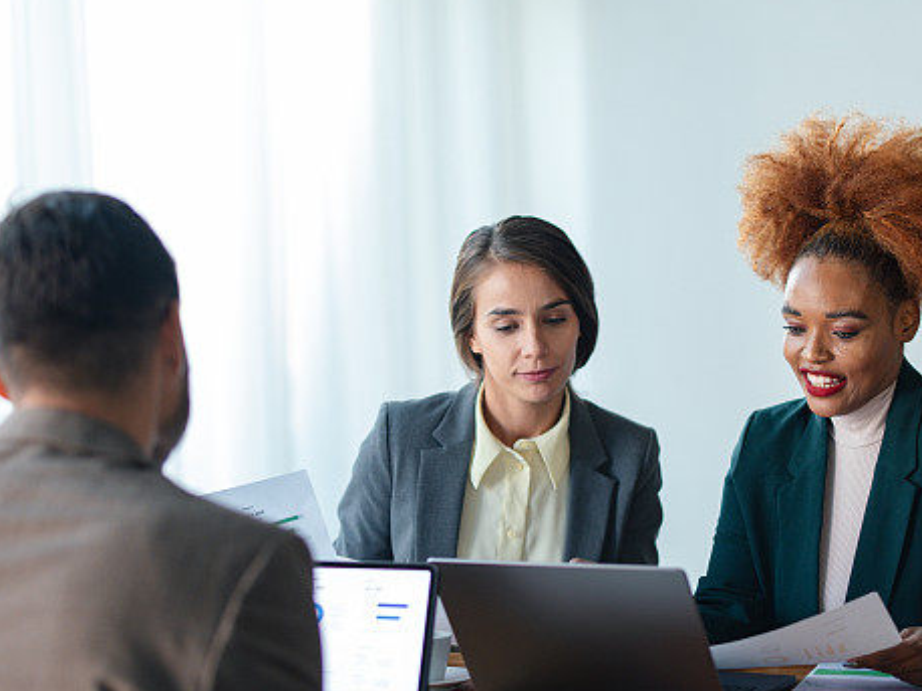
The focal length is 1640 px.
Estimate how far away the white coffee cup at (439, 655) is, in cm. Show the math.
Opposite edges: (442, 630), (437, 685)
Actual size ≈ 7.5 cm
Size in the image = √((442 - 437)² + (685 - 630)²) = 55 px
Depth = focal length · actual size / size in the image = 1640 · 7.5 / 55 = 223.6 cm
